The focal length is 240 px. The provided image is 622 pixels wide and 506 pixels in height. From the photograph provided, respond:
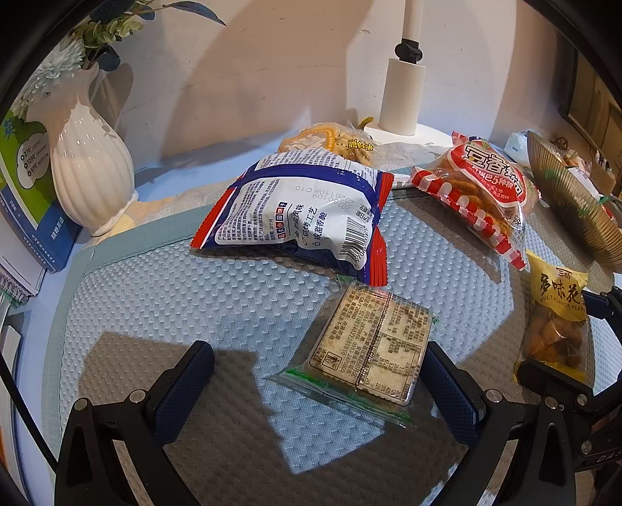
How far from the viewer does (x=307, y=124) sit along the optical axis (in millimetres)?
295

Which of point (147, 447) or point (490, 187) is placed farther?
point (490, 187)

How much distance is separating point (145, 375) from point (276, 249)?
0.108 metres

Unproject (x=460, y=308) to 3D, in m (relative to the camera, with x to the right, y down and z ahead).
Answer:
(0.086, 0.021, 0.118)

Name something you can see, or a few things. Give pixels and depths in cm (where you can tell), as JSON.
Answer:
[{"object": "small clear cracker packet", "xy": [373, 346]}, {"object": "small yellow snack pack", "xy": [331, 142], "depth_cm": 17.4}, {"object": "white lamp post", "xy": [402, 97], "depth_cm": 21.2}, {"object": "blue-and-white snack bag", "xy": [307, 214], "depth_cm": 11.5}, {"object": "white vase", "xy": [89, 175]}]

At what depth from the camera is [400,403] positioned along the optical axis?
0.080m

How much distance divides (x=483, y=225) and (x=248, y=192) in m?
0.155

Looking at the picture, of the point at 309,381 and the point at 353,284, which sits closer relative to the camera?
the point at 309,381

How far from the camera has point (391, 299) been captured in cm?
10.5

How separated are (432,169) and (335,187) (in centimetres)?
9.2

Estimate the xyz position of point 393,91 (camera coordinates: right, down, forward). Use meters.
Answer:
(0.097, -0.213, 0.212)

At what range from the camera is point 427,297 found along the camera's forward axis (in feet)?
0.404

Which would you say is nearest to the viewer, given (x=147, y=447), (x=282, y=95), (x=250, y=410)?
(x=147, y=447)

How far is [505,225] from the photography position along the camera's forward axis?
0.121 m

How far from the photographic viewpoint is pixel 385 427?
0.085 m

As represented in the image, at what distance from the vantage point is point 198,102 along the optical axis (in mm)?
232

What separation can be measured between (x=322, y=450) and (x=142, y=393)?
2.94 inches

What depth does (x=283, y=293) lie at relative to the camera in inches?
5.04
